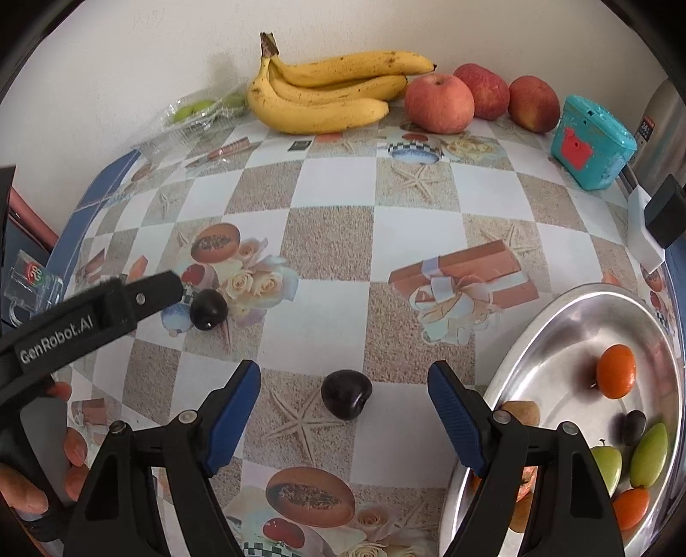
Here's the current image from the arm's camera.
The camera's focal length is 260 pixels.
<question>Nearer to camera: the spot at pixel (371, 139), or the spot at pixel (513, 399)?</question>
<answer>the spot at pixel (513, 399)</answer>
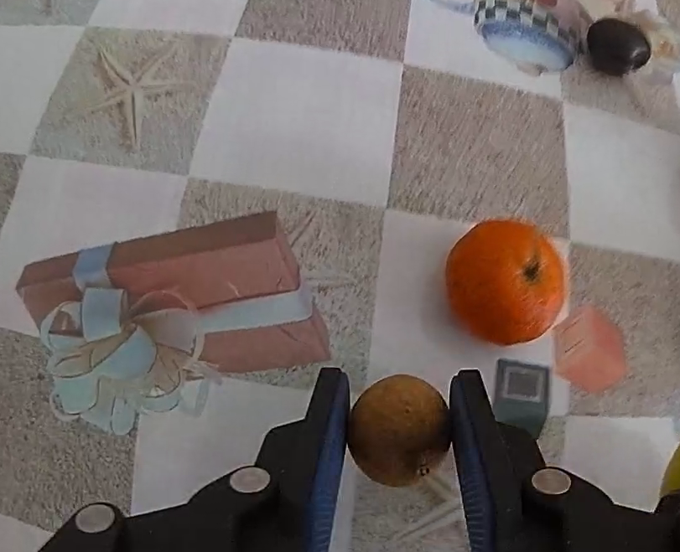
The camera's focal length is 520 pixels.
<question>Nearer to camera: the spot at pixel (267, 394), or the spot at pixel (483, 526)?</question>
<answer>the spot at pixel (483, 526)</answer>
